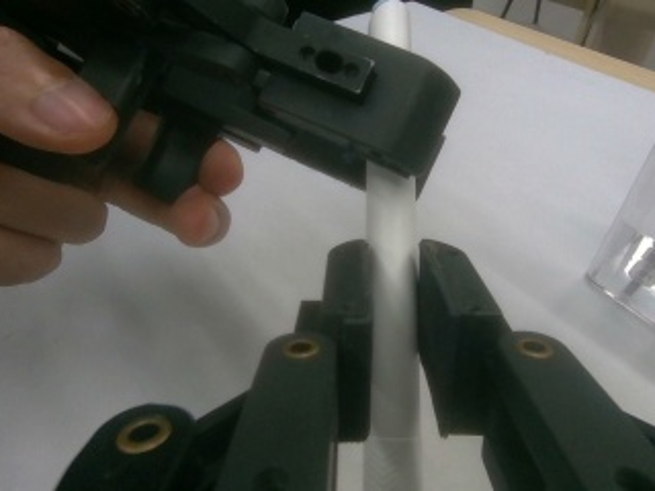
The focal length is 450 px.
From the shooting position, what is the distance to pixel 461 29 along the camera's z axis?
0.472m

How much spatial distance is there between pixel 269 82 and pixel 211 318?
14.2 cm

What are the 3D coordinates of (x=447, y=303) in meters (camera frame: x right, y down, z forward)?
(0.019, 0.009, 0.071)

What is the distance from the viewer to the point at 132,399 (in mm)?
188

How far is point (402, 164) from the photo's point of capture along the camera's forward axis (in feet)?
0.308

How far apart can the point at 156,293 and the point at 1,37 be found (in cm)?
14.3

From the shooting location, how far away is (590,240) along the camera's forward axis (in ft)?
0.793

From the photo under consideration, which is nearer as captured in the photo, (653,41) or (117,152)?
(117,152)

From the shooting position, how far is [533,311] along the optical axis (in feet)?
0.688

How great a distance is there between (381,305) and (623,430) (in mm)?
44

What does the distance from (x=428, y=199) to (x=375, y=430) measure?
21.0cm

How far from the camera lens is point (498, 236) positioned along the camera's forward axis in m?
0.247

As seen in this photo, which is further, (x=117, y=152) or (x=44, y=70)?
(x=117, y=152)

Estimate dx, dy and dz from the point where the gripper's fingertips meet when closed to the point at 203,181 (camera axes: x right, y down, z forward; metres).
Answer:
(-0.058, -0.029, 0.044)

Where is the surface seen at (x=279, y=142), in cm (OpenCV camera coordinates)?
(-1.4, -3.0, 13.1)

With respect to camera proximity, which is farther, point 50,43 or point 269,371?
point 50,43

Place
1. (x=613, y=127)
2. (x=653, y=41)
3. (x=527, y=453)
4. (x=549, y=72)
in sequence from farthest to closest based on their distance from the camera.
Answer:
(x=653, y=41)
(x=549, y=72)
(x=613, y=127)
(x=527, y=453)

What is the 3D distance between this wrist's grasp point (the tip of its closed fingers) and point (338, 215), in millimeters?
155

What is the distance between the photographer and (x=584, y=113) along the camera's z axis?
34.1 centimetres

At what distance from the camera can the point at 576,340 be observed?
0.646 ft

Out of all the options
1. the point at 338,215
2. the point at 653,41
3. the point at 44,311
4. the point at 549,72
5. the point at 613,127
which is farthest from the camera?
the point at 653,41

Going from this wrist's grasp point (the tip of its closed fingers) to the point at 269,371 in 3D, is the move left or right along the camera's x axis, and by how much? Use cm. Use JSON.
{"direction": "left", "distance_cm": 2.3}

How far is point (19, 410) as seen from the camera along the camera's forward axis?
0.188 meters

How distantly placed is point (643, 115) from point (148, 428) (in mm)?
410

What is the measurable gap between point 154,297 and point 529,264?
0.637 ft

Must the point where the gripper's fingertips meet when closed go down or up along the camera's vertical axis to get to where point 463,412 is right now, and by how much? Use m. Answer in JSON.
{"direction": "down", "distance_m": 0.021}

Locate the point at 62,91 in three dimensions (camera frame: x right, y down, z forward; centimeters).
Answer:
(-6.2, -3.6, 10.8)
